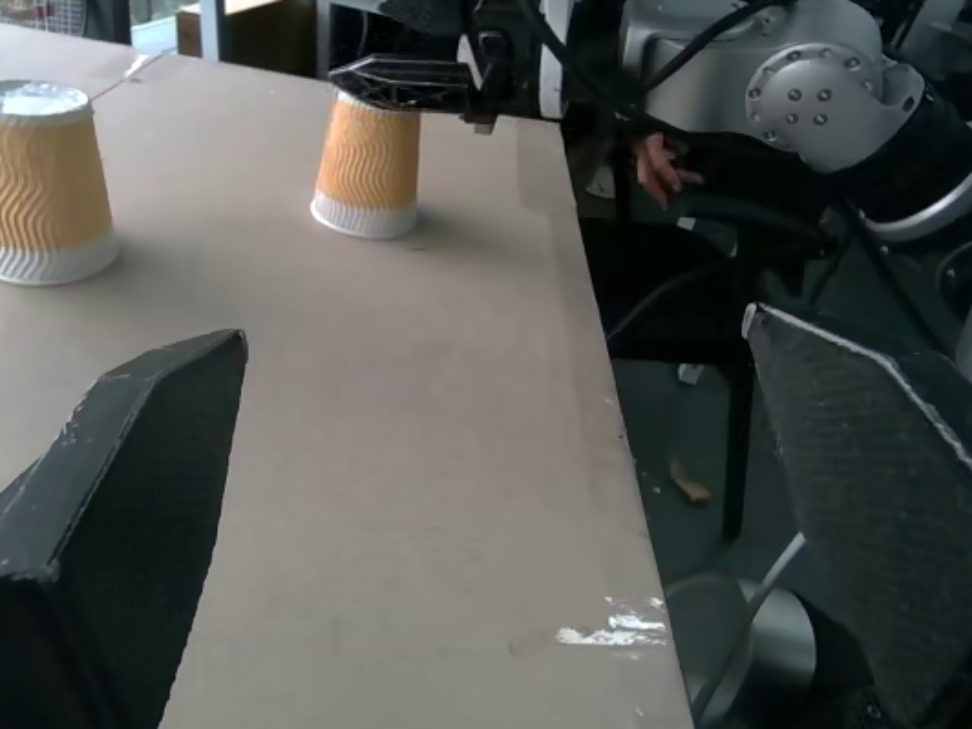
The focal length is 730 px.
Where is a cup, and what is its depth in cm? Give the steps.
Pixel: (41, 196)
Edges: (37, 81), (48, 283)
Apparent size = sqrt((48 - 37)^2 + (283 - 81)^2) = 202 px
Physical size ≈ 9.9 cm
Distance = focal length * physical size / apparent size = 730 * 9.9 / 202 = 35.8 cm
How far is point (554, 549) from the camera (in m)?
0.27
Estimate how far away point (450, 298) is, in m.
0.41
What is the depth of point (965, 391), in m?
0.07
